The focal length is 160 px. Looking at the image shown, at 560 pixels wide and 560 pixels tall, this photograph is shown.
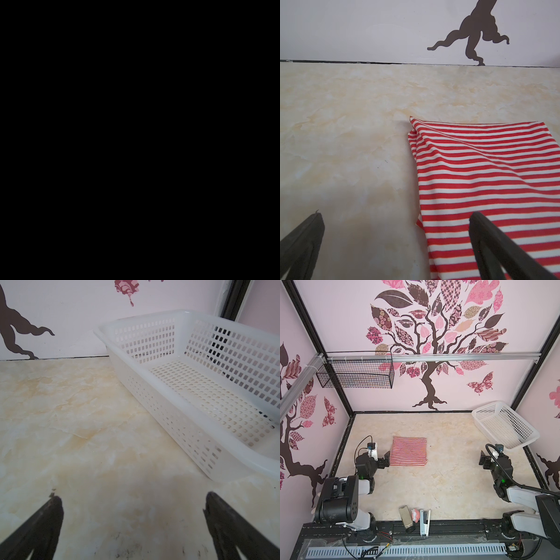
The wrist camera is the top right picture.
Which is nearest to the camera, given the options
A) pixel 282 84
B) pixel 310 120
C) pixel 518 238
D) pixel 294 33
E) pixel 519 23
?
pixel 518 238

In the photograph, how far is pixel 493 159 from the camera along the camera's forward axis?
9.20 inches

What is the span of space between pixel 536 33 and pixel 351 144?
60.9 centimetres

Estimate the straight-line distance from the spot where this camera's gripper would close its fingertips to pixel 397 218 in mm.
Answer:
85

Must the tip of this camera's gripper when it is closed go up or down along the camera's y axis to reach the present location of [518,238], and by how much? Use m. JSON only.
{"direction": "down", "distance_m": 0.042}

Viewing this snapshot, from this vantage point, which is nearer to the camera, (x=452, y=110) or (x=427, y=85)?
(x=452, y=110)

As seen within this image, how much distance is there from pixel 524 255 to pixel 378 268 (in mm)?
124

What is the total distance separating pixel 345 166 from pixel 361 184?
0.115ft

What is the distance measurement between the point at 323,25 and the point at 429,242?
1.502 ft

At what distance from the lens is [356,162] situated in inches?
7.92

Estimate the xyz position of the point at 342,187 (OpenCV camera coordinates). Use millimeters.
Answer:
(-94, 53, 177)

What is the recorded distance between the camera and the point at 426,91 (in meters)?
0.356

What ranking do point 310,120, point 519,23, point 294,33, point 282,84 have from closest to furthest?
point 310,120 < point 282,84 < point 294,33 < point 519,23

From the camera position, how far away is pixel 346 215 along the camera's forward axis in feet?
0.524

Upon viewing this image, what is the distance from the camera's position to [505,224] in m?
0.179

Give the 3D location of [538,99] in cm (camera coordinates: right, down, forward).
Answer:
(27.5, -9.2, 42.4)

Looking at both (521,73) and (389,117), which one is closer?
(389,117)

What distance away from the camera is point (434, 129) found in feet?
0.842

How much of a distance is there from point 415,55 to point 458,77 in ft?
0.448

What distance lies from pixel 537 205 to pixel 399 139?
0.586 feet

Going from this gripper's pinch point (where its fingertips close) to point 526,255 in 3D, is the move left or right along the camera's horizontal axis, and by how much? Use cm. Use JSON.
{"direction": "right", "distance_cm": 5.8}

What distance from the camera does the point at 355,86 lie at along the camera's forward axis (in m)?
0.316

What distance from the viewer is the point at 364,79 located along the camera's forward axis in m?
0.340

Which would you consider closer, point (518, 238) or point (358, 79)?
point (518, 238)

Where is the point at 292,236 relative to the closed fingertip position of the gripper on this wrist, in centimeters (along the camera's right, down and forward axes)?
(-4.2, -0.6, -2.9)

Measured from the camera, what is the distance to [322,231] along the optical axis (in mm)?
91

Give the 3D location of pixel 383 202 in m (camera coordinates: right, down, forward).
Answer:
(-0.043, 0.068, 0.178)
